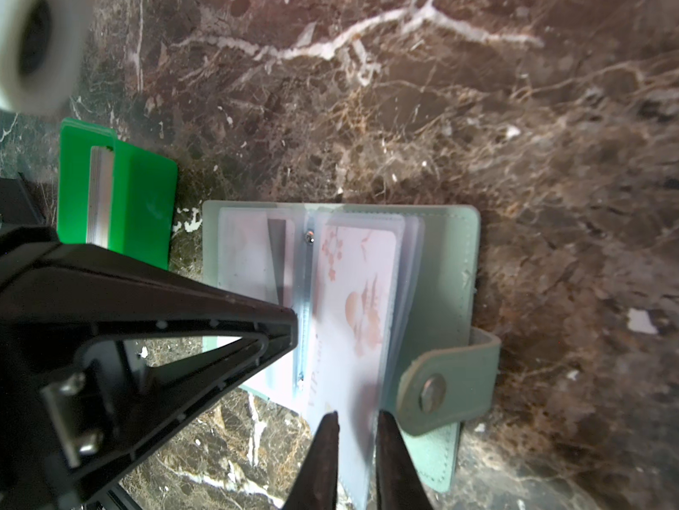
**Question:** how far away is the surface at (352, 482) from the camera in this shot
Report lengths in inches. Leave out the unit.
**Answer:** 4.0

**Question:** Does the surface at (15, 179) appear deeper in the image than the surface at (222, 34)?
**Answer:** Yes

**Question:** What is the true 3D distance from the surface at (352, 482) to the surface at (380, 101)? Report lengths in inches. Leave out the unit.
**Answer:** 5.6

**Question:** What's the camera's distance to the surface at (657, 214)? Report lengths in inches. Leave out the unit.
**Answer:** 3.1

**Question:** The surface at (462, 81) is how far from the camera? Report lengths in inches. Leave out the unit.
**Answer:** 4.2

**Question:** Checking: how far is the surface at (428, 483) from my camera right now? Report lengths in inches. Leave out the unit.
**Answer:** 4.5

**Question:** The surface at (380, 101) closer than 3 in to the lens?
**Answer:** No

